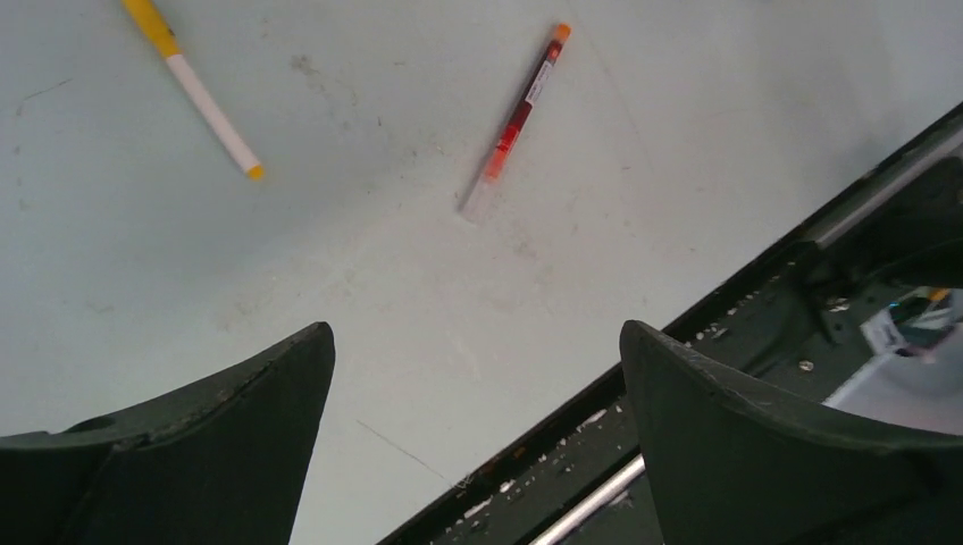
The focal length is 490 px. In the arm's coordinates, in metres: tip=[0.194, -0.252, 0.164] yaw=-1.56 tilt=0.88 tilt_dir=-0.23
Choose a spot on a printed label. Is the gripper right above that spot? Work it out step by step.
Printed label: at (546, 65)
Where the gripper would land: (409, 293)
Error right in the picture ≈ 0.087 m
Error up in the picture ≈ 0.145 m
Picture right, in the arm's axes = (cos(yaw), sin(yaw)) = (cos(-1.56), sin(-1.56)) = (0.011, -1.000)
Picture up, in the arm's axes = (-sin(yaw), cos(yaw)) = (1.000, 0.011)
Move = error right * picture right + error up * picture up = 0.087 * (0.011, -1.000) + 0.145 * (1.000, 0.011) = (0.146, -0.085) m
Goal = tip + move = (0.194, -0.252) + (0.146, -0.085) = (0.340, -0.337) m
Distance to move = sqrt(0.146^2 + (-0.085)^2) = 0.169 m
Lined up (within 0.02 m)? 0.169 >= 0.02, so no
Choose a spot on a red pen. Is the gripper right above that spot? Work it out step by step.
Red pen: at (476, 204)
Where the gripper would land: (409, 293)
Error right in the picture ≈ 0.043 m
Error up in the picture ≈ 0.056 m
Picture right, in the arm's axes = (cos(yaw), sin(yaw)) = (cos(-1.56), sin(-1.56)) = (0.011, -1.000)
Picture up, in the arm's axes = (-sin(yaw), cos(yaw)) = (1.000, 0.011)
Move = error right * picture right + error up * picture up = 0.043 * (0.011, -1.000) + 0.056 * (1.000, 0.011) = (0.056, -0.042) m
Goal = tip + move = (0.194, -0.252) + (0.056, -0.042) = (0.250, -0.294) m
Distance to move = sqrt(0.056^2 + (-0.042)^2) = 0.070 m
Lined up (within 0.02 m)? 0.070 >= 0.02, so no
